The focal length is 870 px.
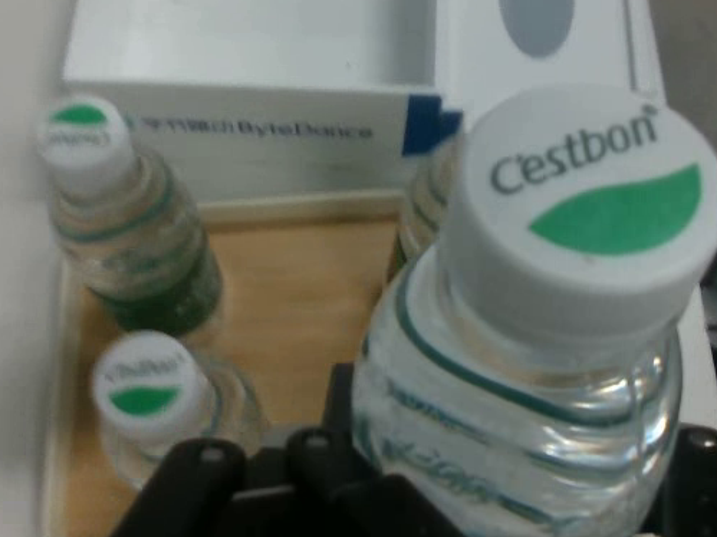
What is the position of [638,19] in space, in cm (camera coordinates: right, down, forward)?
(14.7, -13.2, 46.5)

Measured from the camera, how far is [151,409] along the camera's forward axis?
266 millimetres

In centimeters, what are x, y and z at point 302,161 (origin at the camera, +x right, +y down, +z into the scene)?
(-3.3, -6.3, 50.6)

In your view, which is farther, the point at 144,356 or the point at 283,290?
the point at 283,290

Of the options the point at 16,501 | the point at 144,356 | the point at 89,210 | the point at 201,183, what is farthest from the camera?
the point at 201,183

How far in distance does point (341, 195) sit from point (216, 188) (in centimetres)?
7.6

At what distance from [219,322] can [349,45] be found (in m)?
0.202

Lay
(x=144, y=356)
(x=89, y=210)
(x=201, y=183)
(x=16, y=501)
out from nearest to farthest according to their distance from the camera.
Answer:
(x=144, y=356)
(x=89, y=210)
(x=16, y=501)
(x=201, y=183)

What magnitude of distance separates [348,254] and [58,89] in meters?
0.211

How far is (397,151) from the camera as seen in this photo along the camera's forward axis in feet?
1.613

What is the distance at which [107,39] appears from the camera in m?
0.508

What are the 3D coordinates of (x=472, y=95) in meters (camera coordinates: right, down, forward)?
(0.060, -0.092, 0.462)

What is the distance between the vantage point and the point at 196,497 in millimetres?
115

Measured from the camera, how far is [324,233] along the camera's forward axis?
49.0cm

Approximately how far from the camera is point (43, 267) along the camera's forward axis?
0.485 m

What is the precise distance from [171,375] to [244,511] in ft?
0.500

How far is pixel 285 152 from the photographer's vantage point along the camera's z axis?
0.499 metres

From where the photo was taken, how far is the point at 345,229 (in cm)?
49.2

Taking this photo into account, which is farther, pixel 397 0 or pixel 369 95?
pixel 397 0

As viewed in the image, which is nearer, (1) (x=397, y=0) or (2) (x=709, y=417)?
(2) (x=709, y=417)

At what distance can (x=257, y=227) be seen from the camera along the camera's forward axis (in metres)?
0.490

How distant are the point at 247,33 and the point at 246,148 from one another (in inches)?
3.70

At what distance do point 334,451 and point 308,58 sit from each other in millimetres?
440
